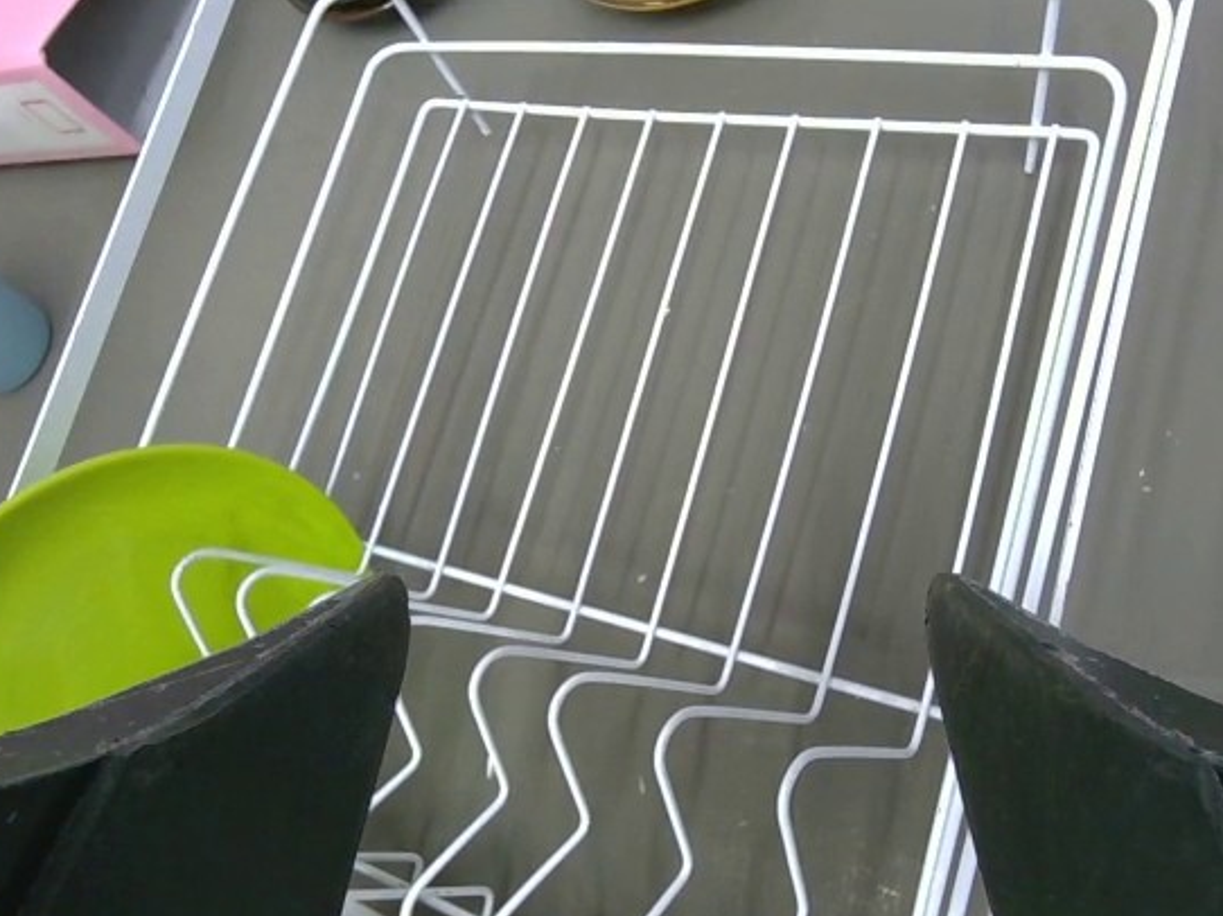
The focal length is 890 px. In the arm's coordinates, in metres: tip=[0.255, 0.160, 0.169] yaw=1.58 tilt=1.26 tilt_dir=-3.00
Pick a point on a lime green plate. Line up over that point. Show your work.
Lime green plate: at (73, 621)
Spot straight below the gripper: (856, 691)
Error right in the picture ≈ -0.217 m
Error up in the picture ≈ 0.018 m
Picture right, in the arm's axes = (cos(yaw), sin(yaw)) = (cos(1.58), sin(1.58)) = (-0.009, 1.000)
Picture up, in the arm's axes = (-sin(yaw), cos(yaw)) = (-1.000, -0.009)
Move = error right × picture right + error up × picture up = -0.217 × (-0.009, 1.000) + 0.018 × (-1.000, -0.009) = (-0.016, -0.217) m
Target = tip + move = (0.255, 0.160) + (-0.016, -0.217) = (0.239, -0.057) m
Distance to move = √((-0.016)² + (-0.217)²) = 0.218 m
Lined up before the move (within 0.02 m)? 0.218 ≥ 0.02, so no
